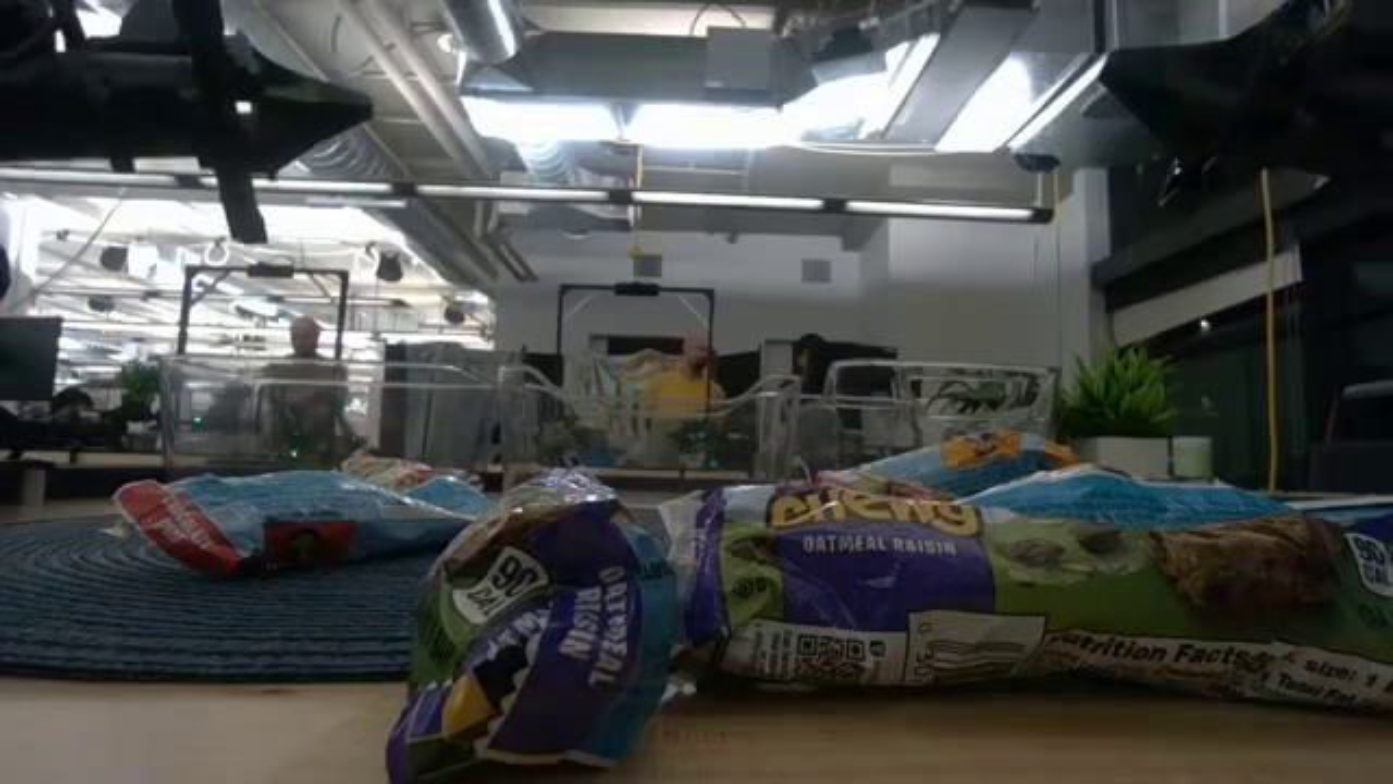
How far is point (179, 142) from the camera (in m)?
0.414
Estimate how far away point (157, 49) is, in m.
0.417
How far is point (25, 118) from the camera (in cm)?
37.1
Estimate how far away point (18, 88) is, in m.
0.367
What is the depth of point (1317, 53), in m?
0.327
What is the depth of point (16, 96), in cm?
36.7
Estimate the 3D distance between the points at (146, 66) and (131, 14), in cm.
6.0
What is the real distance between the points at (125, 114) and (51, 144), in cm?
4.0
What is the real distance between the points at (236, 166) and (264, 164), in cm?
1.7
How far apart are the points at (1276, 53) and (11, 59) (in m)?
0.661
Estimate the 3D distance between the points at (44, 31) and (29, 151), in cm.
7.7
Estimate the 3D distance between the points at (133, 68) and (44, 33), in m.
0.065
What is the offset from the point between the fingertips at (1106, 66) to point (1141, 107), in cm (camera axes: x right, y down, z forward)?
2.0, 2.5, -0.1
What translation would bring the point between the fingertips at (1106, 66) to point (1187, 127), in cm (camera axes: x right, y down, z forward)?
4.5, 3.9, -0.5
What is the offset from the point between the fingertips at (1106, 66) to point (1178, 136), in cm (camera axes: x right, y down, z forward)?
4.1, 4.3, -0.4
